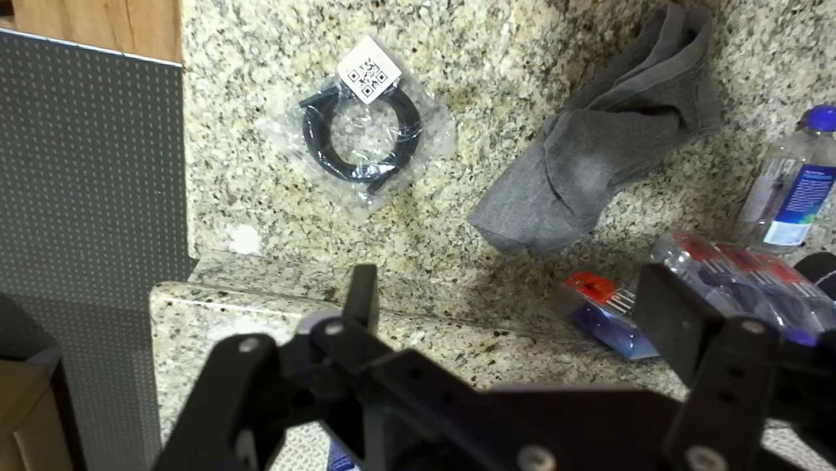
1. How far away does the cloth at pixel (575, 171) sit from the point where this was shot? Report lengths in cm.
51.2
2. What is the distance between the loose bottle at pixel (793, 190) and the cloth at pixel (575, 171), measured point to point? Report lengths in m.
0.271
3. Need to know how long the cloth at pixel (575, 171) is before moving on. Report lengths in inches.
12.6
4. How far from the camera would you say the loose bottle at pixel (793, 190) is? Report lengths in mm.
554
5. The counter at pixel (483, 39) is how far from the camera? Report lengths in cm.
51.7
